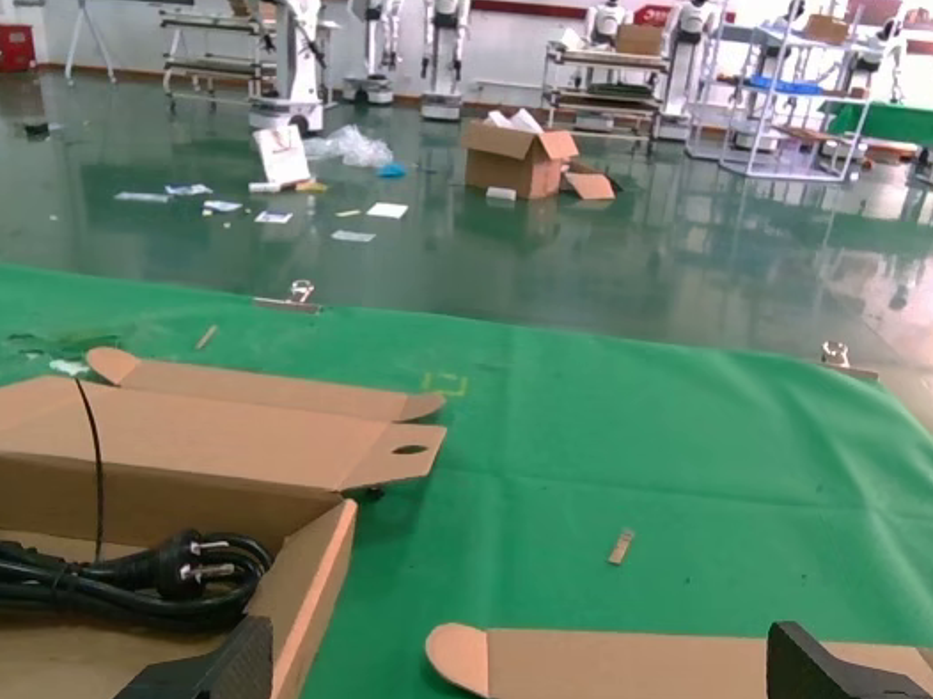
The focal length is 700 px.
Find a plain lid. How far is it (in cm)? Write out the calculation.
Position in the image: (174, 378)
Endpoints: (89, 364), (435, 413)
Size in the image = sqrt((435 - 89)^2 + (413 - 364)^2) = 349 px
Physical size ≈ 29.2 cm
Distance = focal length * physical size / size in the image = 700 * 29.2 / 349 = 58.6 cm
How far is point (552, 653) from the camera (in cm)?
36.3
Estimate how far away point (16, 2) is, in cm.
587.1
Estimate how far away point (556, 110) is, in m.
5.834
